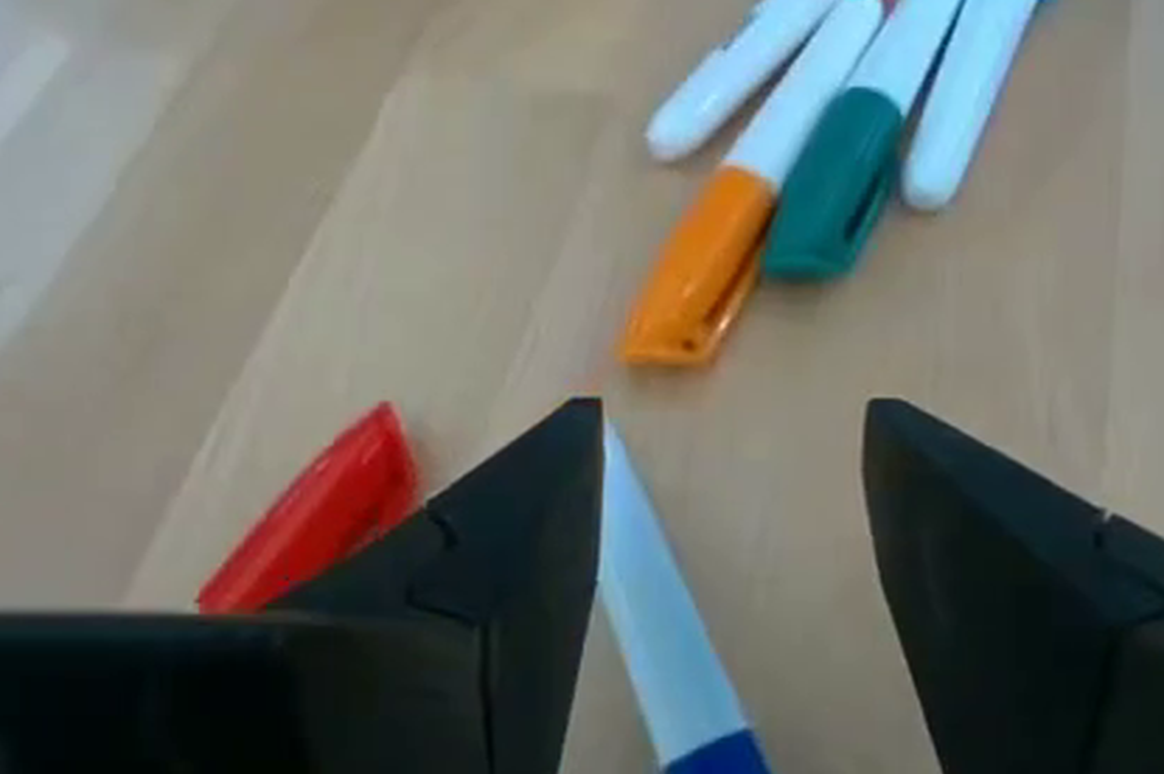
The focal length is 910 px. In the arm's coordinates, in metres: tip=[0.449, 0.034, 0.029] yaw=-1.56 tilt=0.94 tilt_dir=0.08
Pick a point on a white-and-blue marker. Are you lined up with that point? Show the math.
White-and-blue marker: pixel (663, 612)
Spot straight below the gripper: (746, 528)
Error right in the picture: about -0.012 m
Error up in the picture: about -0.014 m
Picture right, in the arm's axes = (cos(yaw), sin(yaw)) = (cos(-1.56), sin(-1.56)) = (0.011, -1.000)
Picture up, in the arm's axes = (-sin(yaw), cos(yaw)) = (1.000, 0.011)
Move = error right * picture right + error up * picture up = -0.012 * (0.011, -1.000) + (-0.014) * (1.000, 0.011) = (-0.014, 0.012) m
Goal = tip + move = (0.449, 0.034) + (-0.014, 0.012) = (0.435, 0.046) m
Length of the move = sqrt((-0.014)^2 + 0.012^2) = 0.018 m
Lined up (within 0.02 m)? 0.018 < 0.02, so yes
